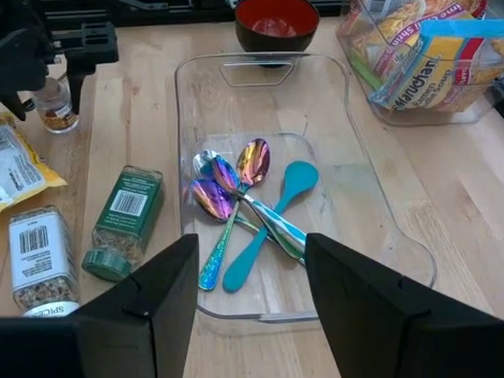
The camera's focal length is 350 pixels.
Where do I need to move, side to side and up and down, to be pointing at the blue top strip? You'd go 0.213 meters right and 0.083 meters up.
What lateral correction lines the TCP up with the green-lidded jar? Should be 0.093 meters left.
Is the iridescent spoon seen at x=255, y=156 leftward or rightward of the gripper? Right!
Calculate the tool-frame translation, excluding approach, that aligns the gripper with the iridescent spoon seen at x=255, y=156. It's 0.029 meters right and 0.046 meters down.
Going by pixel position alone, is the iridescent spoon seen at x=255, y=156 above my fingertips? Yes.
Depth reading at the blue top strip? Depth: 0.334 meters.
